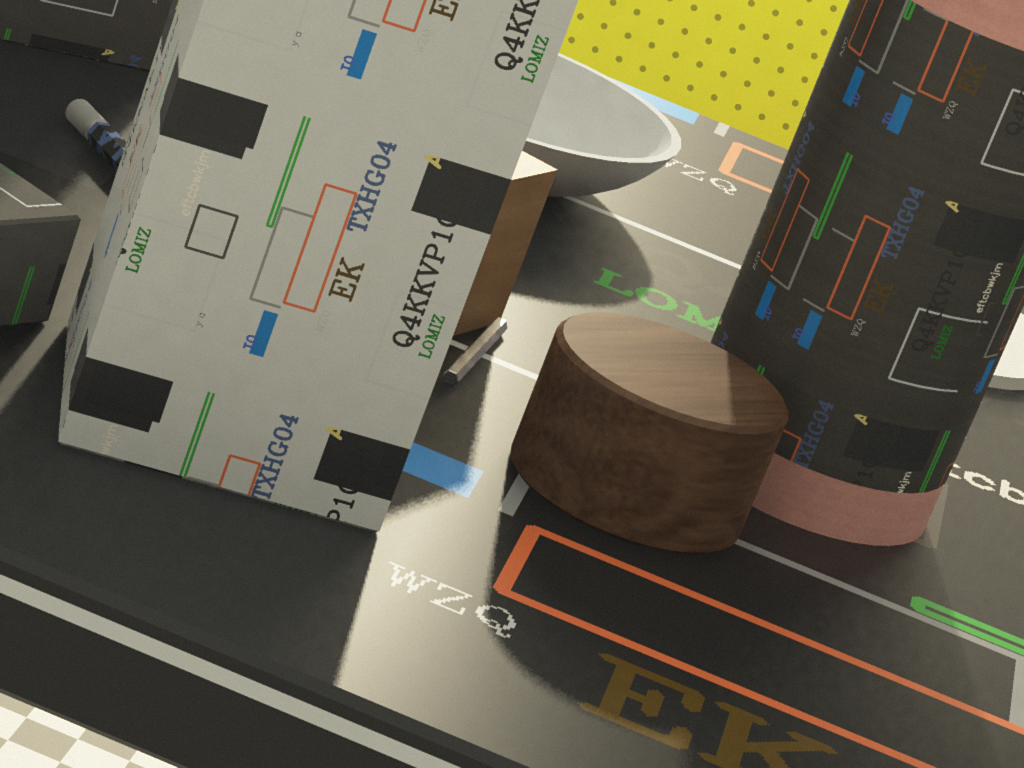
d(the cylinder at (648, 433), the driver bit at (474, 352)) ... 89 mm.
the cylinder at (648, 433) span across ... 57 mm.
